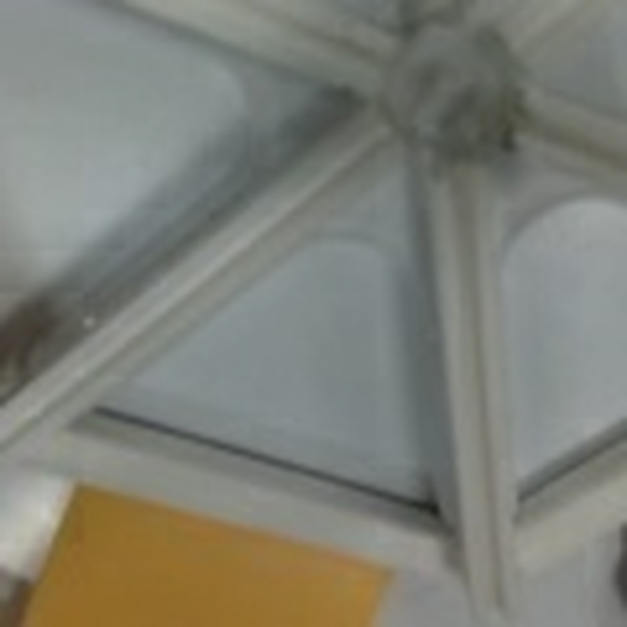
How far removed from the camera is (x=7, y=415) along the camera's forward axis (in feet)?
0.418

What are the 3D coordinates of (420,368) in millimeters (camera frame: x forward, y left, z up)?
(133, -14, -5)

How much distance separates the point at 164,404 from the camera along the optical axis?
145 mm

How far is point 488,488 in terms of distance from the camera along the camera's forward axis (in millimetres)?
134

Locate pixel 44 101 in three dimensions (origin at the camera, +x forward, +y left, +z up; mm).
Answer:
(116, 43, 34)

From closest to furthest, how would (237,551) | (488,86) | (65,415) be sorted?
(488,86) < (65,415) < (237,551)

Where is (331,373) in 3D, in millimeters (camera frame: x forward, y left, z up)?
(142, 1, -6)

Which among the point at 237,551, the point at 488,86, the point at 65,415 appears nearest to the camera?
the point at 488,86

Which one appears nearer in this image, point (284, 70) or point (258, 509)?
point (284, 70)

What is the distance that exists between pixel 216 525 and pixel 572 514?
67mm

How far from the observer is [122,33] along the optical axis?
0.111 m

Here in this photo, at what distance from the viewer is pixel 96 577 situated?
153mm

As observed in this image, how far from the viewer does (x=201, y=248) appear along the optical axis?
11.4cm

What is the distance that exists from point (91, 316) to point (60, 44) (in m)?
0.039

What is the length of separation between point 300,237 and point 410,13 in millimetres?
33

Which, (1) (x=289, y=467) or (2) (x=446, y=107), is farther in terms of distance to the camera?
(1) (x=289, y=467)

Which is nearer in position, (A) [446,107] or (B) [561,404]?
(A) [446,107]

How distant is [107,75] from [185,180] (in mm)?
18

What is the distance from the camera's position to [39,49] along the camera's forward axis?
0.370 ft

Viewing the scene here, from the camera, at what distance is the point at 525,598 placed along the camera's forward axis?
16.7 centimetres

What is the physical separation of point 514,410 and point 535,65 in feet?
0.209

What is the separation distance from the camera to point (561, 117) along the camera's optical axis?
0.108m

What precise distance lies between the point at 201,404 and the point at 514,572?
0.063m
